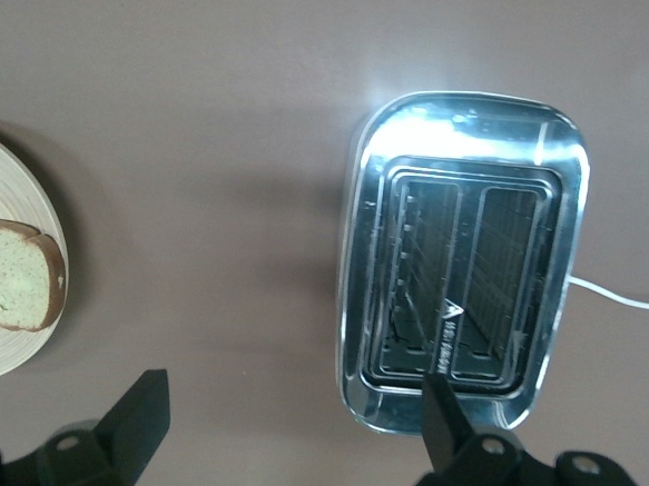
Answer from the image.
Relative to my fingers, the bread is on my left.
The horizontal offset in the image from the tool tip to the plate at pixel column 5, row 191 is 33cm left.
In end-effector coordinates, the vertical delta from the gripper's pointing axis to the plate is 6cm up.
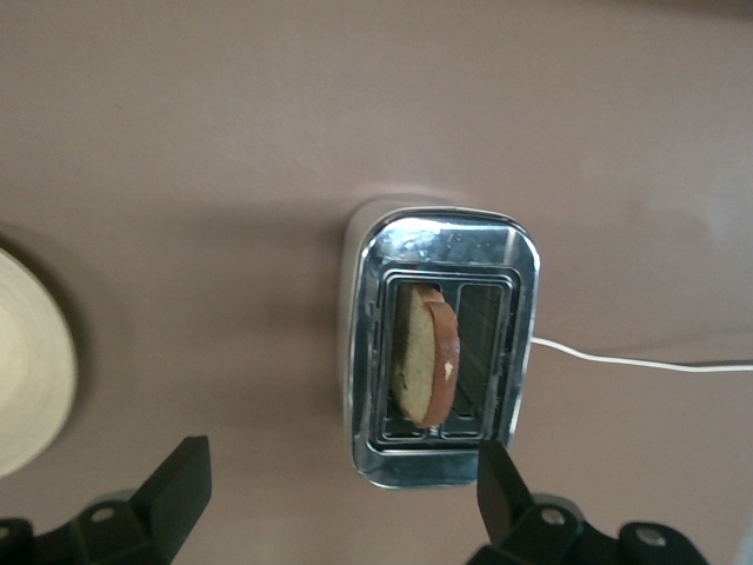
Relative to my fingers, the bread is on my right.
